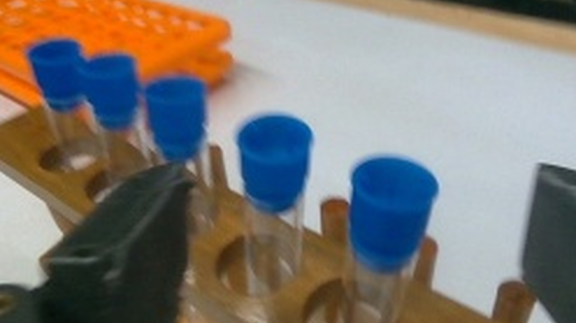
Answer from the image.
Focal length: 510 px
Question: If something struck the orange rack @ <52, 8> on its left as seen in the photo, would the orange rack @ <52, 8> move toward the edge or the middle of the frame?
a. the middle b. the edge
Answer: a.

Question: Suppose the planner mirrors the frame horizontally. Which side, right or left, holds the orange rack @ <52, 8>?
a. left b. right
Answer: b.

